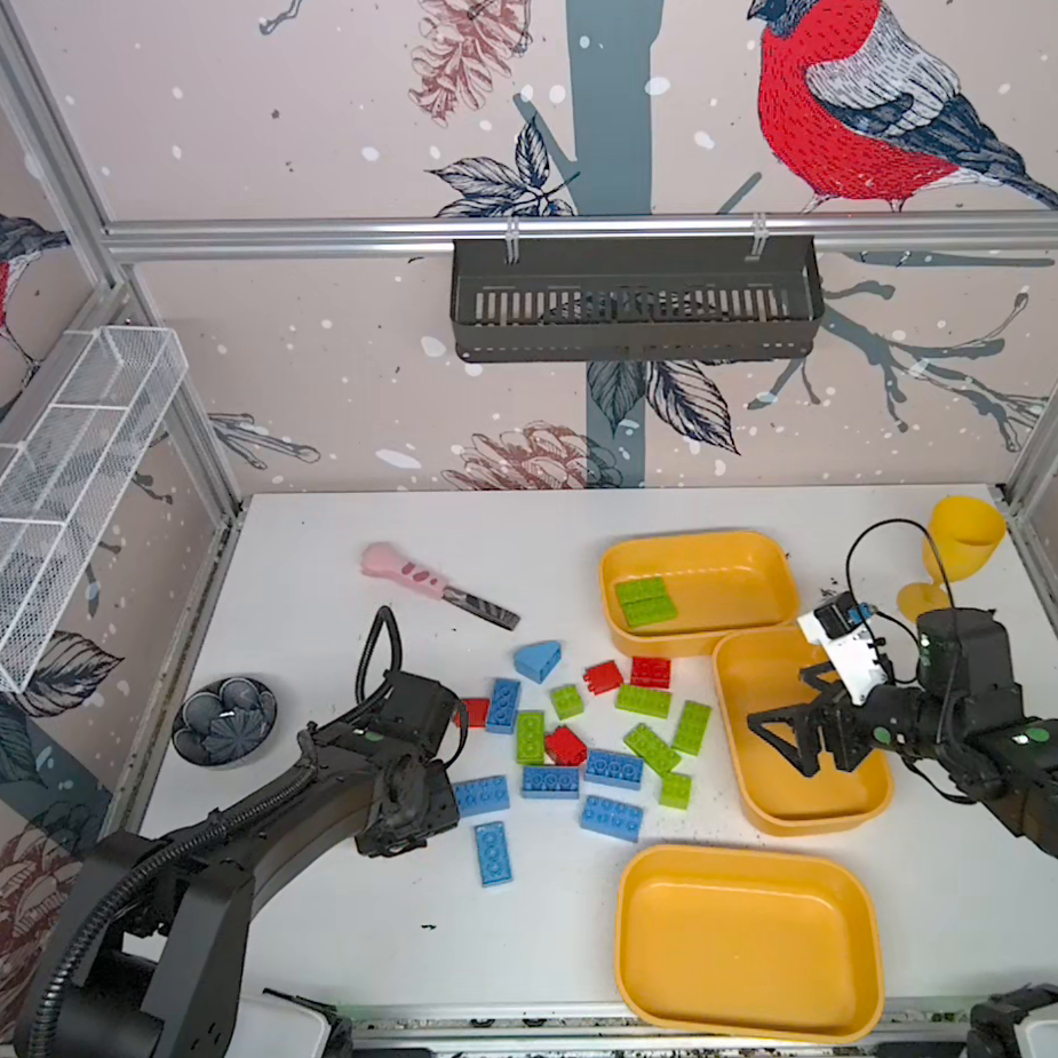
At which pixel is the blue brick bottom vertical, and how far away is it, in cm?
(492, 844), 89.9 cm
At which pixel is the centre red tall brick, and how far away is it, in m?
(566, 750), 0.957 m
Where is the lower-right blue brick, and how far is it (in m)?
(604, 816), 0.910 m
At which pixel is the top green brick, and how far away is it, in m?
(658, 705), 1.007 m
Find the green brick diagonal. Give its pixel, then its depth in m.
(644, 740), 0.982 m
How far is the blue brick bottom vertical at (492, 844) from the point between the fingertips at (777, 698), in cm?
34.5
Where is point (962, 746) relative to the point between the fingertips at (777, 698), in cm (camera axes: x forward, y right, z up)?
-19.3, 9.5, -0.6
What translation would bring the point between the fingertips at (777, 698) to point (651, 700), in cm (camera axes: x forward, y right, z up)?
19.3, -10.8, -3.3
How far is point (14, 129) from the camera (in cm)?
85.0
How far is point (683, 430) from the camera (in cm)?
122.4
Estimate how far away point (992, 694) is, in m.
0.641
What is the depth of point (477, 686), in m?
1.036
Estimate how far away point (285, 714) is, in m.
1.008
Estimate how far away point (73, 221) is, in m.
0.928
